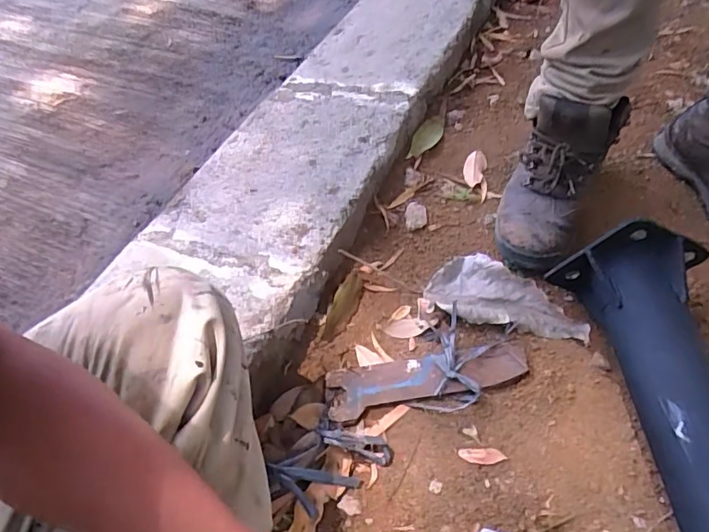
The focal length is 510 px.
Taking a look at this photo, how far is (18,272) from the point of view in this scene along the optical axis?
2.436 ft

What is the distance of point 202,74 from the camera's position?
3.445 ft

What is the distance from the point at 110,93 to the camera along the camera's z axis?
1.01 m

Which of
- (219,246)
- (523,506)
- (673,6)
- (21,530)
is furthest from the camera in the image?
(673,6)

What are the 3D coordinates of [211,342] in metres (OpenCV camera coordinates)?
(-0.114, 0.061, 0.404)

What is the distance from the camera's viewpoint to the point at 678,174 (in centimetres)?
77.8

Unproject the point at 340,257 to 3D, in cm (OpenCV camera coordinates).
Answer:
(-1.9, -1.1, 67.6)

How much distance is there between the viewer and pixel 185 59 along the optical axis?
1.08 meters

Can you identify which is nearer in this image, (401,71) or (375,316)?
(375,316)

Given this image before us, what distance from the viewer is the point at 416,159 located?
0.81 m

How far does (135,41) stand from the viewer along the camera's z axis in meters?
1.12

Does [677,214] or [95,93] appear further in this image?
[95,93]

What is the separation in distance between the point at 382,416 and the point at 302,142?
16.78 inches

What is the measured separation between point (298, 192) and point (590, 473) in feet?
1.62

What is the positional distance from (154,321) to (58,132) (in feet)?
2.36

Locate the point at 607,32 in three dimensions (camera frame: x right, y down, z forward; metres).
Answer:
(0.286, -0.264, 0.576)

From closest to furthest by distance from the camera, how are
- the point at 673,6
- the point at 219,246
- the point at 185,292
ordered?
the point at 185,292, the point at 219,246, the point at 673,6

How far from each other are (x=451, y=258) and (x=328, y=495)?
341 mm

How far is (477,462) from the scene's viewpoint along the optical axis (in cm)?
57.0

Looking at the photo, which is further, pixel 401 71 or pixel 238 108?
pixel 238 108

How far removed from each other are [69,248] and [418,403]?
56.5 centimetres

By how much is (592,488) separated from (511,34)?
2.724 feet

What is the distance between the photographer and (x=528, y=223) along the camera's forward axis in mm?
665
